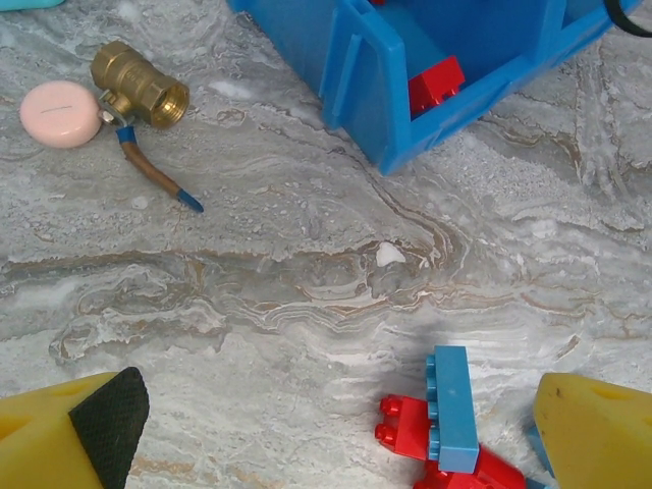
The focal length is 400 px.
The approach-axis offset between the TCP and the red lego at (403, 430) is 9.2 centimetres.
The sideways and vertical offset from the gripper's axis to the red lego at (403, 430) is 3.9 centimetres to the right and 12.3 centimetres down.
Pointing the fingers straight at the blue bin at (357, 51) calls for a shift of 1.2 centimetres to the right and 7.4 centimetres up.
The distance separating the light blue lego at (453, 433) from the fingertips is 14.9 centimetres.
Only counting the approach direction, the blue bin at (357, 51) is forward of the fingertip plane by 18.7 centimetres.
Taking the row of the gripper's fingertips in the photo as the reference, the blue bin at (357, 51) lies above it.
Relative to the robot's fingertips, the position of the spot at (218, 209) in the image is higher.
